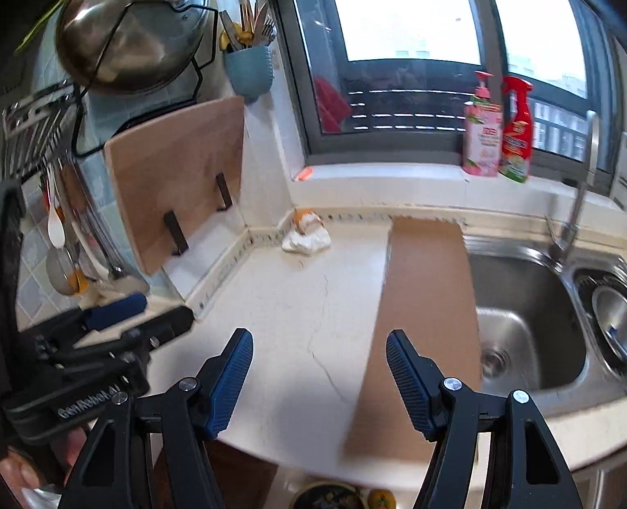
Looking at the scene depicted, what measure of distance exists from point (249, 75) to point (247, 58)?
0.152ft

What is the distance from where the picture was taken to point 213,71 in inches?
18.84

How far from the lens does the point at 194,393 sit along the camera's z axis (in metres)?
0.073

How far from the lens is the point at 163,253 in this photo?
0.448 meters

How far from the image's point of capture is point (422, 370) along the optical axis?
89 mm

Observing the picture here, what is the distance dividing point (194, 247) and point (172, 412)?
566 mm

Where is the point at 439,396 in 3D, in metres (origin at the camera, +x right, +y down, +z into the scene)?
(0.046, 0.051, 0.074)

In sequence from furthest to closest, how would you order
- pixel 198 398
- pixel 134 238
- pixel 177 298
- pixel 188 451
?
pixel 177 298, pixel 134 238, pixel 198 398, pixel 188 451

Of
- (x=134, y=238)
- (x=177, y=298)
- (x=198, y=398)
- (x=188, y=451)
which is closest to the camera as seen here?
(x=188, y=451)

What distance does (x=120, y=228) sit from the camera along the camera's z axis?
438mm

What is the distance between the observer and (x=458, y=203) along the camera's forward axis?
0.641m

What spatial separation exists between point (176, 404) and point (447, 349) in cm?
38.1

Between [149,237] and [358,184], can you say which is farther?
[358,184]

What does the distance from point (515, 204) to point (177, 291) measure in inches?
37.47

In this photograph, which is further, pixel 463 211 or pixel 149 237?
pixel 463 211

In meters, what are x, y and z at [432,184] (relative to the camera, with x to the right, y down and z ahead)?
(0.330, -0.198, 0.636)

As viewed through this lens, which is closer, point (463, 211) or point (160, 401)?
point (160, 401)

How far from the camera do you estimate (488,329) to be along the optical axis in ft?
2.200

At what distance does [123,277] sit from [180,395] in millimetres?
671

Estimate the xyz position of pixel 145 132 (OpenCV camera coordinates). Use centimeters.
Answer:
(-26.1, -19.6, 30.0)

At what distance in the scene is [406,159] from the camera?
75.4 centimetres

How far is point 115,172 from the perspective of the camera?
273mm
